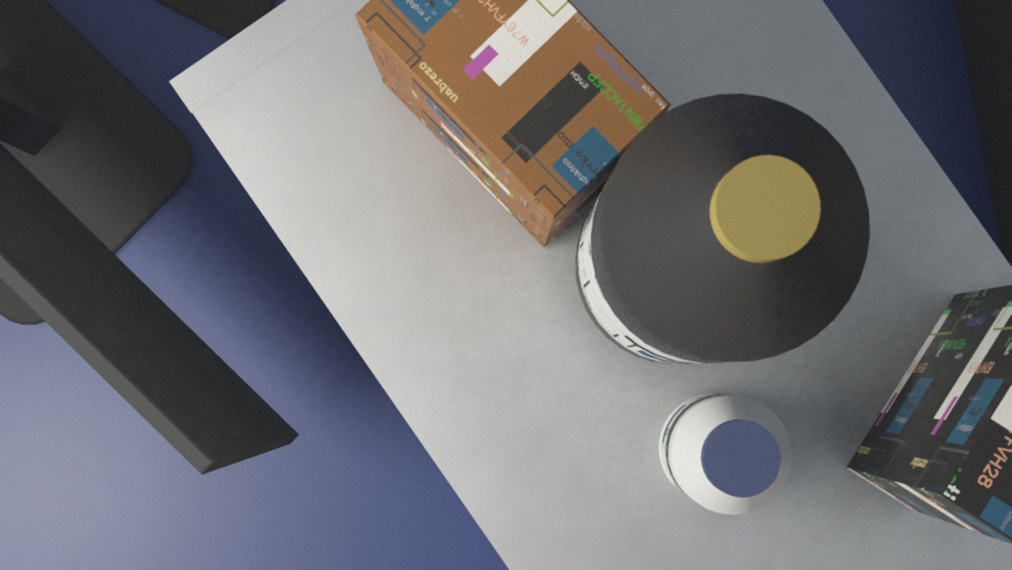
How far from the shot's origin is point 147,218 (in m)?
1.295

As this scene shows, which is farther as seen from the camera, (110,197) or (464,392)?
(110,197)

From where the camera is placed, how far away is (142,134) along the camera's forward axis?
4.246 ft

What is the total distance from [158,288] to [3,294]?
4.00 inches

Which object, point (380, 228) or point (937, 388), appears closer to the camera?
point (937, 388)

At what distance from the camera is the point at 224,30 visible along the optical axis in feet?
4.262

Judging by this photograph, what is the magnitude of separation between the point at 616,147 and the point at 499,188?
11.0 centimetres

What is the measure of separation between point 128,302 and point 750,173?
22.83 inches

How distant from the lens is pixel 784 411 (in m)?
0.867

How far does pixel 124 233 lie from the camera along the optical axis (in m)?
1.291

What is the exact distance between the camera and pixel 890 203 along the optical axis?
871 mm

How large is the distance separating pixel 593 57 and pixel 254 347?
2.097 feet

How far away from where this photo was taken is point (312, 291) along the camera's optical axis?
1300 millimetres

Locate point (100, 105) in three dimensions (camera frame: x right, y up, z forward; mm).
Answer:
(-269, 119, 1295)

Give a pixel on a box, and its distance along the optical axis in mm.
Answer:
(515, 96), 703 mm

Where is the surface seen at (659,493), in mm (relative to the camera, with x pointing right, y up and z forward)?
(68, -92, 865)

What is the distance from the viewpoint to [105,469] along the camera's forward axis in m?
1.295

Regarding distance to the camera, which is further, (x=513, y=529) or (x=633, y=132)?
(x=513, y=529)
